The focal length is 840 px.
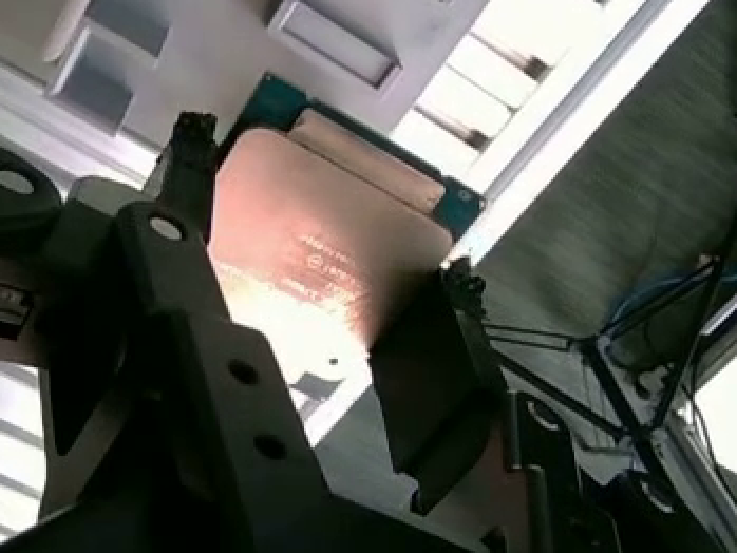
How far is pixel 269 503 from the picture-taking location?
0.070 metres

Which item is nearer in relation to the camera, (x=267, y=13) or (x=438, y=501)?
(x=438, y=501)

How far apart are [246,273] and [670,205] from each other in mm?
1382

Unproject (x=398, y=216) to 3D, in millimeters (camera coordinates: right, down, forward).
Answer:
(5, -10, 144)

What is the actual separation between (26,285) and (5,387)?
0.385m

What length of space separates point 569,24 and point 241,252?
0.276 m

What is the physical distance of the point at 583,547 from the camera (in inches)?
3.64

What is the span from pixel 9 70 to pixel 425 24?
182 mm

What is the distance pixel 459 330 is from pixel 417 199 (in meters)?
0.023

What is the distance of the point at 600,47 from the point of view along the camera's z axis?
383mm

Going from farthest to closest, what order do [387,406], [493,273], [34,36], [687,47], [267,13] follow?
[493,273], [687,47], [267,13], [34,36], [387,406]

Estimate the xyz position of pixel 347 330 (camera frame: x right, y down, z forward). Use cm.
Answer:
(-0.4, 1.0, 15.5)

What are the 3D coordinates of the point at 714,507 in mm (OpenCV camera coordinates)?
(463, 314, 1194)

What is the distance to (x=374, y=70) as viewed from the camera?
14.13 inches

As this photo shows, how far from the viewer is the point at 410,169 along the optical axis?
0.142 metres

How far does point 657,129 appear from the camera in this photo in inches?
53.21

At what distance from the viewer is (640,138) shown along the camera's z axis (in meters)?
1.358

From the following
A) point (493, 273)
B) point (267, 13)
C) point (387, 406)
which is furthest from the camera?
point (493, 273)

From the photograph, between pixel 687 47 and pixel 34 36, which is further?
pixel 687 47

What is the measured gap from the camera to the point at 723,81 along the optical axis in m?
1.318

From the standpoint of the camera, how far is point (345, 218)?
143 millimetres
